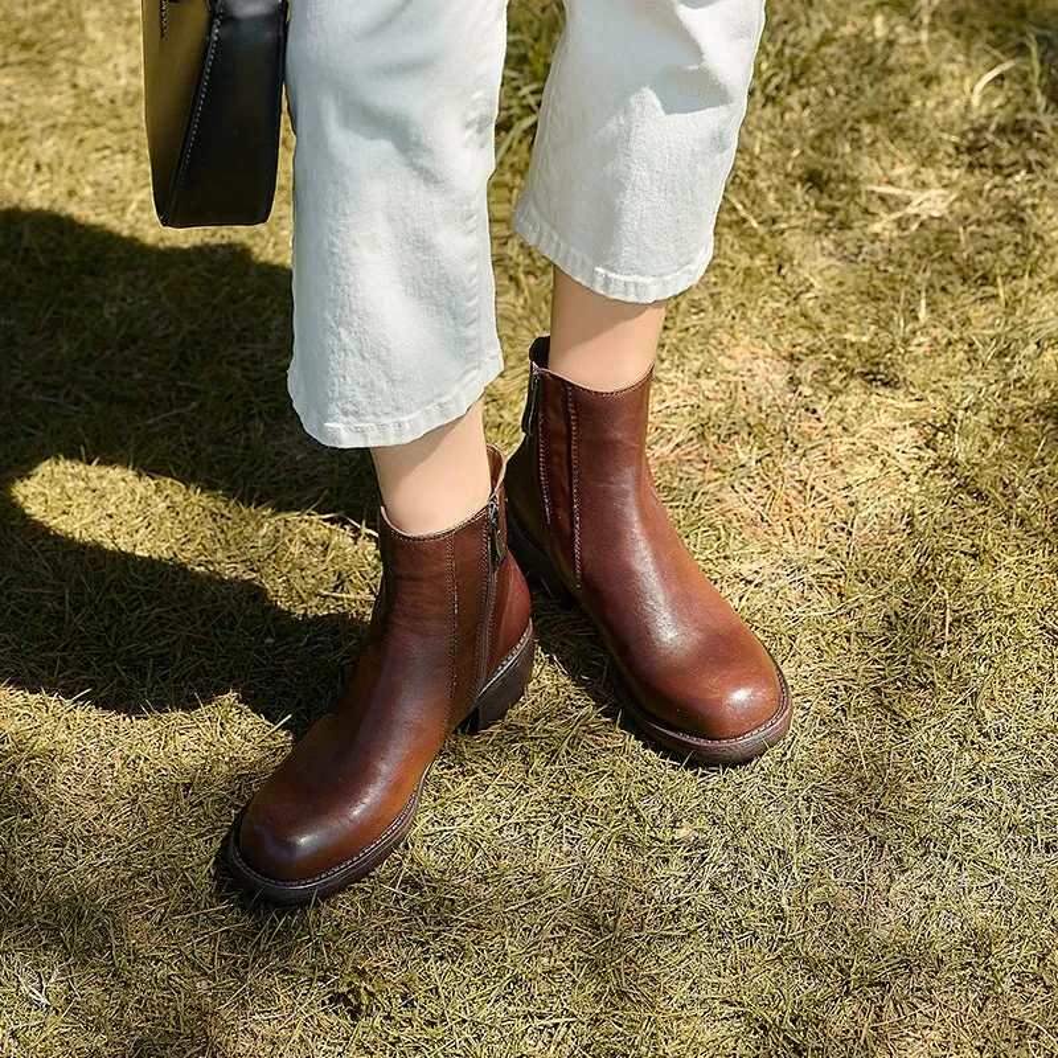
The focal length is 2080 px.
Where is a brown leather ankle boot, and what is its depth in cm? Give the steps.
Position in the image: (394, 708)
Edges: (275, 898), (501, 454)
Size in pixels = √((501 − 275)² + (898 − 454)²) = 498 px
Physical size ≈ 33.1 cm
Distance from the camera = focal length × physical size ÷ size in pixels = 2080 × 33.1 ÷ 498 = 138.2 cm
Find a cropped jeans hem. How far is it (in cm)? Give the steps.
Position in the image: (393, 426)
Edges: (306, 429), (499, 373)
Size in pixels = √((499 − 306)² + (429 − 373)²) = 201 px
Physical size ≈ 12.0 cm
Distance from the camera = focal length × physical size ÷ size in pixels = 2080 × 12.0 ÷ 201 = 124.2 cm
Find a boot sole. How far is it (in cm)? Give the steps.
Position in the image: (405, 819)
Edges: (270, 901), (534, 644)
Size in pixels = √((534 − 270)² + (901 − 644)²) = 368 px
Physical size ≈ 24.7 cm
Distance from the camera = focal length × physical size ÷ size in pixels = 2080 × 24.7 ÷ 368 = 139.6 cm
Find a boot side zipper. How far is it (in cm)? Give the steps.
Position in the image: (491, 583)
Edges: (480, 692), (496, 496)
Size in pixels = √((496 − 480)² + (692 − 496)²) = 197 px
Physical size ≈ 13.0 cm
Distance from the camera = focal length × physical size ÷ size in pixels = 2080 × 13.0 ÷ 197 = 137.3 cm
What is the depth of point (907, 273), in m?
1.86
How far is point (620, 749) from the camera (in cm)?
147.7
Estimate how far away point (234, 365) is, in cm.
176.6
